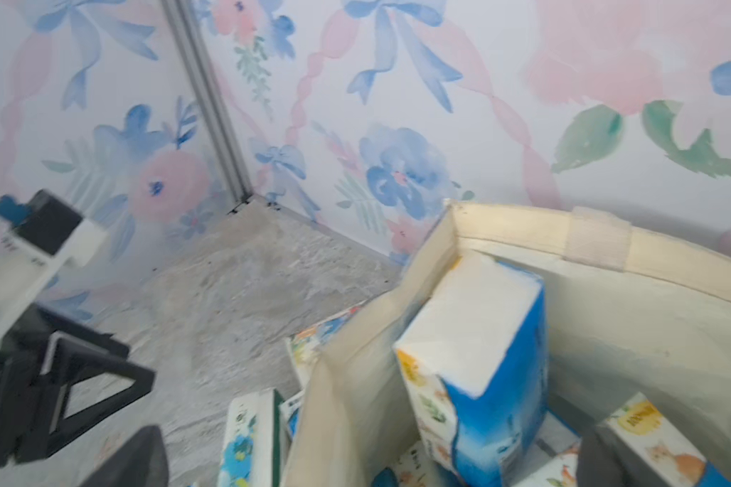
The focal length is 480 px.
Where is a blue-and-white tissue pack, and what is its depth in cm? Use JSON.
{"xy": [471, 345], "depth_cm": 29.4}
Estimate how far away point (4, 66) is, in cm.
61.8
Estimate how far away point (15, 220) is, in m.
0.30
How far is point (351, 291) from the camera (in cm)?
69.9
